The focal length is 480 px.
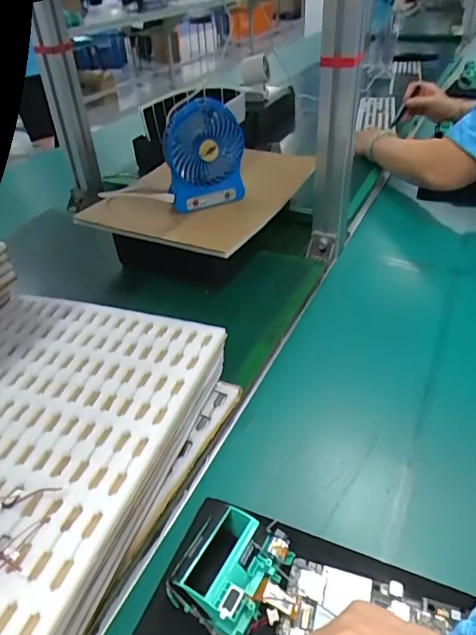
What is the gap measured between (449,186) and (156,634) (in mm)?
733

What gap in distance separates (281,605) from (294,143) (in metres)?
0.961

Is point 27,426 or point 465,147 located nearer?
point 27,426

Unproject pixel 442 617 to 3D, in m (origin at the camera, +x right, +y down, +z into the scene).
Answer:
(0.132, 0.194, 0.312)

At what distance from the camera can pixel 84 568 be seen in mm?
283

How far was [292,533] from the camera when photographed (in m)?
0.358

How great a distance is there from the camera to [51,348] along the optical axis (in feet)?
1.439

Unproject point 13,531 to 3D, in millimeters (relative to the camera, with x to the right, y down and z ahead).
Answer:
(-140, 133, 300)

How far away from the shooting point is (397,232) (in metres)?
0.744

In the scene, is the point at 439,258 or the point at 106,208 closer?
the point at 106,208

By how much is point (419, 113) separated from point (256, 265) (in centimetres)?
60.6

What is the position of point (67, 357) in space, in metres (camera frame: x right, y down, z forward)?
(-0.151, 0.035, 0.428)

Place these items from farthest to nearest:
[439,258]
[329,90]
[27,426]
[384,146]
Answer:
[384,146], [439,258], [329,90], [27,426]

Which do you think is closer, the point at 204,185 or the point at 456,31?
the point at 204,185

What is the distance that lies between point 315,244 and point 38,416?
0.435m

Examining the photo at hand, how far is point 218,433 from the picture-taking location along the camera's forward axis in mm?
437

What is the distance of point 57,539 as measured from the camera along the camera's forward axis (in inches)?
11.67

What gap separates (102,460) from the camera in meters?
0.342

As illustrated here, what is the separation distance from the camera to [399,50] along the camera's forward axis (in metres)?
1.824

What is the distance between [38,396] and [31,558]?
0.136 m

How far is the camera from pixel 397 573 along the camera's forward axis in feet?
1.105

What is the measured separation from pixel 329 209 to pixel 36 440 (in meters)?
0.484

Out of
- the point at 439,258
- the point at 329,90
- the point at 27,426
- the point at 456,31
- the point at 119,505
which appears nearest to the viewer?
the point at 119,505
